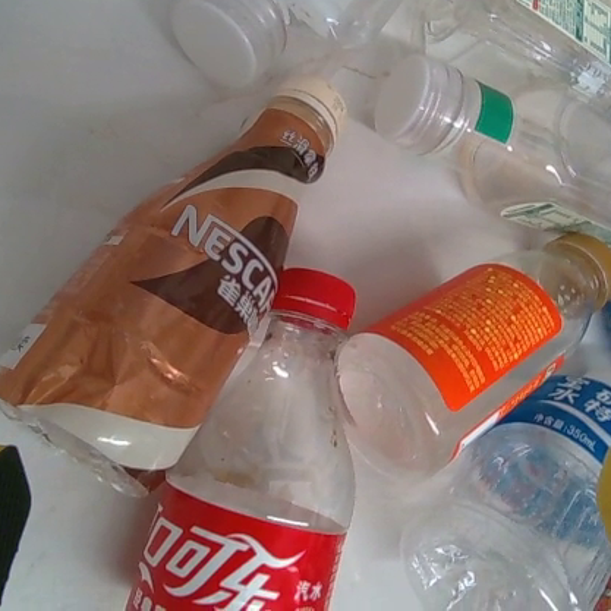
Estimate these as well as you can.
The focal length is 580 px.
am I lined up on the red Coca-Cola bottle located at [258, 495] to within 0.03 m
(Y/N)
N
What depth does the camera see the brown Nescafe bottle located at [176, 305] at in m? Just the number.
0.157
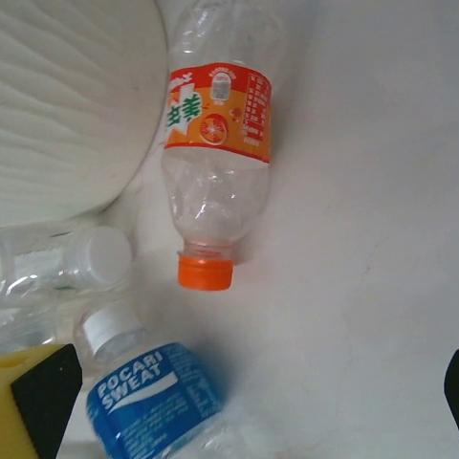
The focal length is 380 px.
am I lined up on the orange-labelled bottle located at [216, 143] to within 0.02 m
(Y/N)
N
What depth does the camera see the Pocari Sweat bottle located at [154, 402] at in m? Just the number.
0.185
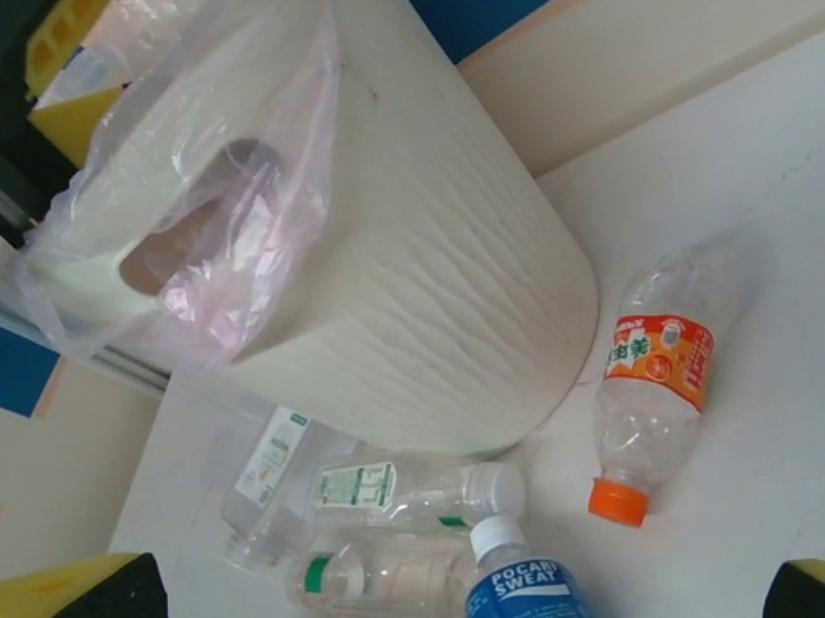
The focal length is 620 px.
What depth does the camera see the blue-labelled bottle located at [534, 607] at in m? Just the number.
0.301
